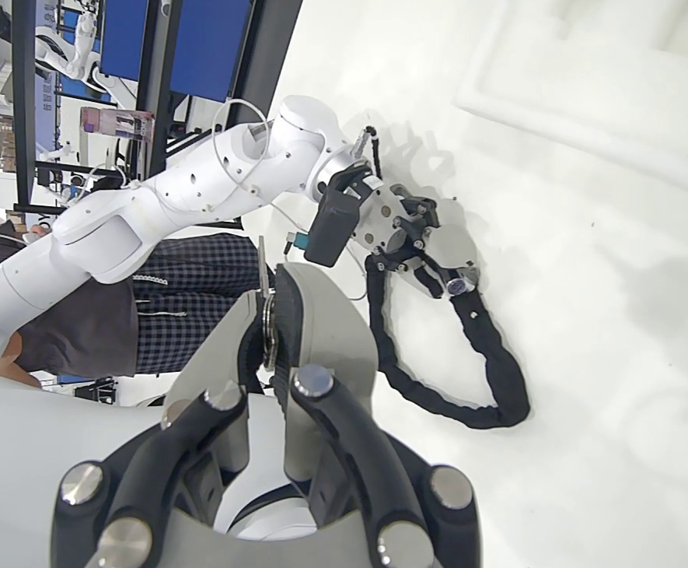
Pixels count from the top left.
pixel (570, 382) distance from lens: 34.5 cm
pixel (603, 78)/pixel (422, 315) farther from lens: pixel (422, 315)
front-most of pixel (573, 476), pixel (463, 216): pixel (573, 476)
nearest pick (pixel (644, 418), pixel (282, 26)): pixel (644, 418)
